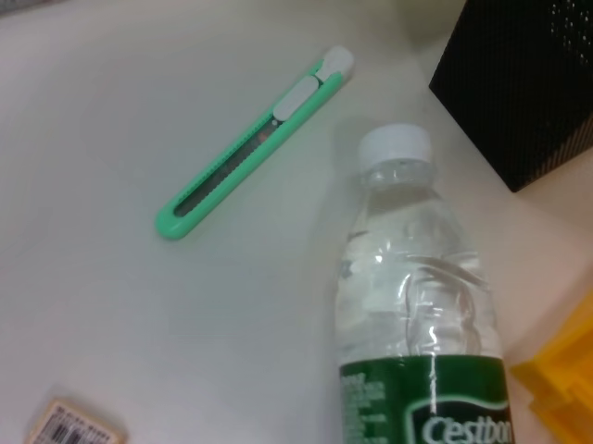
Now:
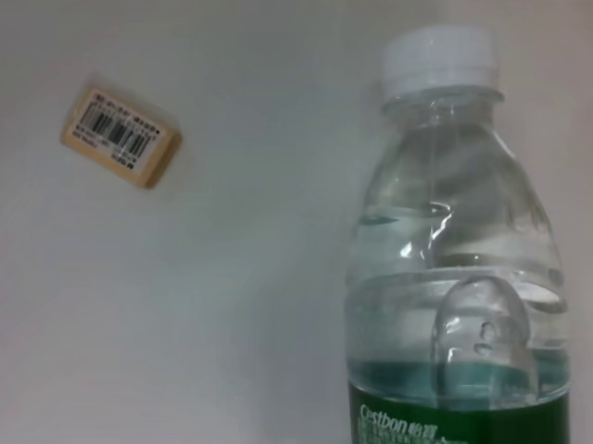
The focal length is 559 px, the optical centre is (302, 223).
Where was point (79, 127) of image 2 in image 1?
[39, 437]
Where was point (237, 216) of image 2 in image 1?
out of view
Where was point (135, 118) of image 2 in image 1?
[89, 427]
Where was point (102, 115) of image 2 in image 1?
[61, 426]
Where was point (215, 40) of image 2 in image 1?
[162, 351]
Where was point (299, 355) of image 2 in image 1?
out of view
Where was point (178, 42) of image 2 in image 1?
[131, 354]
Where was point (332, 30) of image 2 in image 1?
[257, 339]
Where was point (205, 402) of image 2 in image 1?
out of view
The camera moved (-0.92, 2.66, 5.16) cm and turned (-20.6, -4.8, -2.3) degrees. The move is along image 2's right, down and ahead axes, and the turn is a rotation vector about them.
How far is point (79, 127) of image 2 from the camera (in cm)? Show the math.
In image 1: (39, 437)
Lens distortion: small
Corrected for the turn = (39, 437) rotated by (20.6, 4.8, 2.3) degrees = (105, 214)
Shift in y = 214 - 127 = 87 px
Pixels from centre = 214 - 223 = -9 px
Depth = (focal length * move down - pixels from centre * move ahead) / shift = (559 * 2.66 - (-9) * 5.16) / 87 = (1486.94 - (-46.44)) / 87 = 1533.38 / 87 = 17.6 cm
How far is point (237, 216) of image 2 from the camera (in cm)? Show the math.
In image 1: out of view, so can't triangulate
Depth: about 19.0 cm
